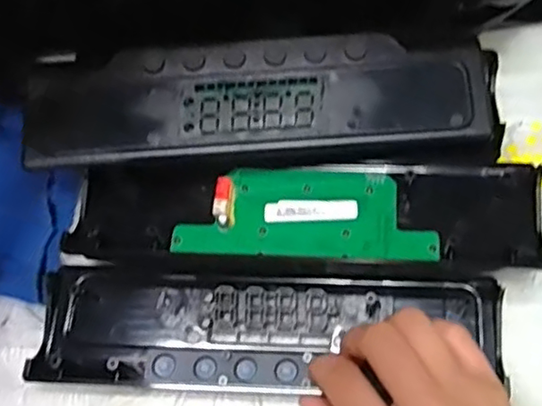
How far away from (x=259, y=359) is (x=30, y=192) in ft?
0.560

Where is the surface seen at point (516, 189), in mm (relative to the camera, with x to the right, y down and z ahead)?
(134, -8, 325)

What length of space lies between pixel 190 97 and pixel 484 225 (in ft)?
0.561

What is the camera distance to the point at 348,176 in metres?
0.334

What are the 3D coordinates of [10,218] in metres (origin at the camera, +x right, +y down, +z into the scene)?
(-0.152, 0.010, 0.379)

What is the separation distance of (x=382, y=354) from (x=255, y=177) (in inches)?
4.86

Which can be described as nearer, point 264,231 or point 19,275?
point 264,231

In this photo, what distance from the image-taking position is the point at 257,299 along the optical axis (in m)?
0.341

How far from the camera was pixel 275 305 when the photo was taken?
0.338m

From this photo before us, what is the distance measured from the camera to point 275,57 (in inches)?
13.36

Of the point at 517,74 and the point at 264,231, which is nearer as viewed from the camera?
the point at 264,231

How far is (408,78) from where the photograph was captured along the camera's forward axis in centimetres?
32.9

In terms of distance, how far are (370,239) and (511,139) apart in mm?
122

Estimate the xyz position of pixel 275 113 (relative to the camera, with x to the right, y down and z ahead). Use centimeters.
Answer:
(0.4, -4.7, 32.9)

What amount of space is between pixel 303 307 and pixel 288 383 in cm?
4.2

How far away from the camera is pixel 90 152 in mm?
332

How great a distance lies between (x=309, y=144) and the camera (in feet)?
1.072

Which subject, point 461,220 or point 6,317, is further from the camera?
point 6,317

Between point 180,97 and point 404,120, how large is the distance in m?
0.119

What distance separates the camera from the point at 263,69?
338mm

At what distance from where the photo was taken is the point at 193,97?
0.335 meters
